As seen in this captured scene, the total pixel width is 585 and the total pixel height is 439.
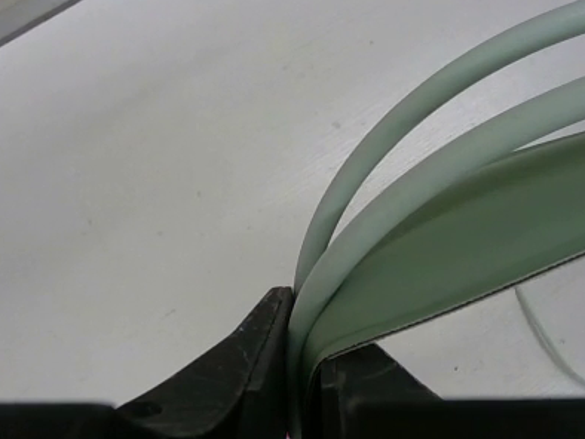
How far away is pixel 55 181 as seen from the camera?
499 millimetres

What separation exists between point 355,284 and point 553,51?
45.4 centimetres

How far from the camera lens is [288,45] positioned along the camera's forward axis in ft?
1.633

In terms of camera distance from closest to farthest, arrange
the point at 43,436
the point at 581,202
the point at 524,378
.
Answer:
1. the point at 43,436
2. the point at 581,202
3. the point at 524,378

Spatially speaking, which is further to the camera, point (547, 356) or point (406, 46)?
point (406, 46)

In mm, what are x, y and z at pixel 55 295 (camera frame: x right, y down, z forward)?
(-192, 63, 488)

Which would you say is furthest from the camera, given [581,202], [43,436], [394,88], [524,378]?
[394,88]

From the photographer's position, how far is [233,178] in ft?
1.600

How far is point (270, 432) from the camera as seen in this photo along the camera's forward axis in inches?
3.13

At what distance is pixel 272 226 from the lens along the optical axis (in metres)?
0.480

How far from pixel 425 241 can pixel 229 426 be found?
2.04 inches

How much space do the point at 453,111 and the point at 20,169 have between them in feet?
1.197

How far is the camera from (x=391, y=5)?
1.625 feet

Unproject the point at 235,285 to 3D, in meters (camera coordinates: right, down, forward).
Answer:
(-0.046, 0.054, 0.477)

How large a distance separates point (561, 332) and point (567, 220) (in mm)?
407

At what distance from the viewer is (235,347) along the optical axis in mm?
103

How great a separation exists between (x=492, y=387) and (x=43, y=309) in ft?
1.211

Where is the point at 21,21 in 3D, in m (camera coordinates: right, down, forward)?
(-0.231, -0.170, 0.521)

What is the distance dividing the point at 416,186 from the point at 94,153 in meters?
0.442

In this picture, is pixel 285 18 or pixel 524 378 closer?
pixel 524 378

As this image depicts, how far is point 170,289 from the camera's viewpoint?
48.1 centimetres

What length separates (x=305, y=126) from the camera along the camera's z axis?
48.8 centimetres

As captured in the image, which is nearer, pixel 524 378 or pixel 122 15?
pixel 524 378
